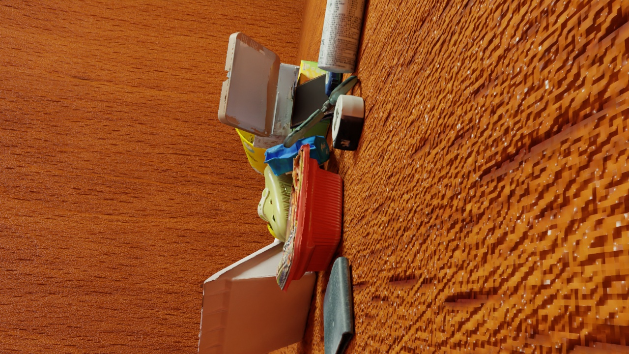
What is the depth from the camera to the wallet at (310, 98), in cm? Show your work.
Opposite edges: (325, 74), (291, 128)
True size parallel to the image plane ≈ 12.4 cm
Size in the image = √((325 - 291)² + (128 - 74)²) = 64 px
Focal length ≈ 450 px
Depth = focal length × true size / size in the image = 450 × 12.4 / 64 = 87.2 cm
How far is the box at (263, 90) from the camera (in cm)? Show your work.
Opposite edges: (267, 48), (253, 145)
True size parallel to the image plane ≈ 20.4 cm
Size in the image = √((267 - 253)² + (145 - 48)²) = 98 px
Depth = focal length × true size / size in the image = 450 × 20.4 / 98 = 93.7 cm
